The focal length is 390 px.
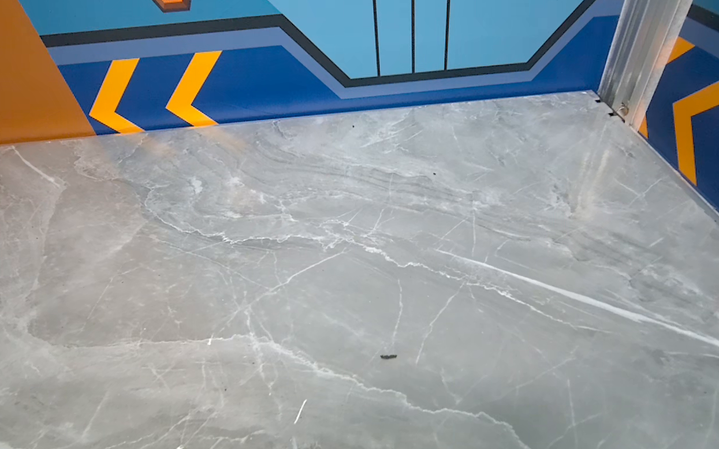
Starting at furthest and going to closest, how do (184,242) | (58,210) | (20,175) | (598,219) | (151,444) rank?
1. (20,175)
2. (58,210)
3. (184,242)
4. (598,219)
5. (151,444)

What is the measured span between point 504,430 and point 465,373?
0.103ft

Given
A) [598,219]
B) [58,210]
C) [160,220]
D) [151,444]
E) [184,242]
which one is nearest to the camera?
[151,444]

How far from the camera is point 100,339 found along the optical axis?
9.29 inches

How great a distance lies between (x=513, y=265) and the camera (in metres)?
0.239

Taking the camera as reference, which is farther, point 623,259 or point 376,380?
point 623,259

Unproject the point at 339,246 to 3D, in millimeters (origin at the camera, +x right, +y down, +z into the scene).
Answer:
(-13, 16, 271)

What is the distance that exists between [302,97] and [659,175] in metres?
0.346

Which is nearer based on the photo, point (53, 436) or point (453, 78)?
point (53, 436)

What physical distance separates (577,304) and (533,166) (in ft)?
0.441

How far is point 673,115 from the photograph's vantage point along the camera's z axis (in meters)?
0.364

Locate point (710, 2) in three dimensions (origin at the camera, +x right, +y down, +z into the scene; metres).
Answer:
(0.295, -0.172, 0.320)

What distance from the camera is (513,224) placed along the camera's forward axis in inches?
10.48

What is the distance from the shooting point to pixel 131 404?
202 mm

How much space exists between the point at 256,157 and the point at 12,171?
23.2cm

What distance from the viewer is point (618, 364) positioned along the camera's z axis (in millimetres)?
182

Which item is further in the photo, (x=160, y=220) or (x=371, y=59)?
(x=371, y=59)

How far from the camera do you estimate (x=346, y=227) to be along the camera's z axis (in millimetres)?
285

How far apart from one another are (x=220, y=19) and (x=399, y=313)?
332 millimetres

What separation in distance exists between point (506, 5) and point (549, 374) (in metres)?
0.342

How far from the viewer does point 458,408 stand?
0.580ft

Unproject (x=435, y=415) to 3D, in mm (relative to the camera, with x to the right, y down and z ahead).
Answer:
(37, 86, 176)

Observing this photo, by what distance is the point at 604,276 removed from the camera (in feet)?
0.733
